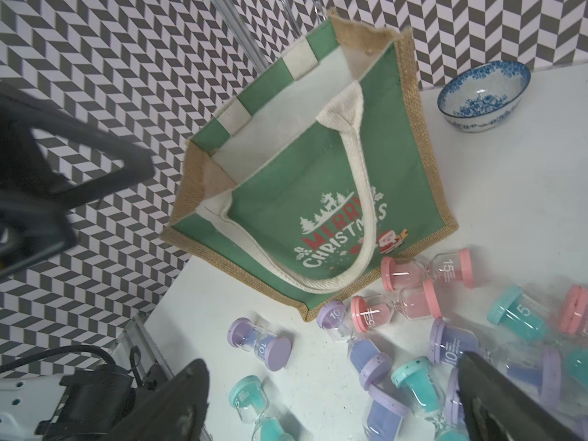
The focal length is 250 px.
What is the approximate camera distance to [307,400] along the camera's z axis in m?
0.31

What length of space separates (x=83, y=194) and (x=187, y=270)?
0.53 metres

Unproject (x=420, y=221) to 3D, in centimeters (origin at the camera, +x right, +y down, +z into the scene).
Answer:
(16.7, 0.2, 30.9)

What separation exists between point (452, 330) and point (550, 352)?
0.246 ft

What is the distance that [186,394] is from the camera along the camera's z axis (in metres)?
0.08

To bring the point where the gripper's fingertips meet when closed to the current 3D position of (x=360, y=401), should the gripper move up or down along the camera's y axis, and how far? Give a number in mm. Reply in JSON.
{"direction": "down", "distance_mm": 143}

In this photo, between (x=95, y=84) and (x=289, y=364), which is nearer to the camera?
(x=289, y=364)

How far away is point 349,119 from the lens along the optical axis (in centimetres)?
18.8

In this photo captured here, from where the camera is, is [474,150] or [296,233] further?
[474,150]

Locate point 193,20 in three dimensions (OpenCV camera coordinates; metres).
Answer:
(-0.247, -0.463, 0.659)

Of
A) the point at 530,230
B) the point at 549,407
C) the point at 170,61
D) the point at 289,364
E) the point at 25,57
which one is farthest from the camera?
the point at 170,61

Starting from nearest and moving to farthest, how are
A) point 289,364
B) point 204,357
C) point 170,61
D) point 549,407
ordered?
1. point 549,407
2. point 289,364
3. point 204,357
4. point 170,61

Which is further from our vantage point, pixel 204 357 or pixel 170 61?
pixel 170 61

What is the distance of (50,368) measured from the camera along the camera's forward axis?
1.726 ft

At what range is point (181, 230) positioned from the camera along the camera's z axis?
226 mm

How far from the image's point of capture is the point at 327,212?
0.24m

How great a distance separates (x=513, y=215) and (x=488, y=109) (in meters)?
0.21

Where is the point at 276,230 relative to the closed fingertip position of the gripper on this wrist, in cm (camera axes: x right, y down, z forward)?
(-2.5, -4.4, 14.5)

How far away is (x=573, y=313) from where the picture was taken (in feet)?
0.60

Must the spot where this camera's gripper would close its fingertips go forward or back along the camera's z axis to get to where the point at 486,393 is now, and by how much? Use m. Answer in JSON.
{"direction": "back", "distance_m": 0.027}

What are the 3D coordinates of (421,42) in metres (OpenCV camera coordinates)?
(0.254, -0.329, 0.477)

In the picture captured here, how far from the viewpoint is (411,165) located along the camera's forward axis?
0.824 feet

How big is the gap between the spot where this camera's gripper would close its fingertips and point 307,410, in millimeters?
271

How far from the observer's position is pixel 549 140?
0.32m

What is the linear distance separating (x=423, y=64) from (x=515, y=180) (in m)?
0.32

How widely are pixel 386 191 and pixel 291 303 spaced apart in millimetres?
203

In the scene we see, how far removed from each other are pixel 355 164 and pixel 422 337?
21.0cm
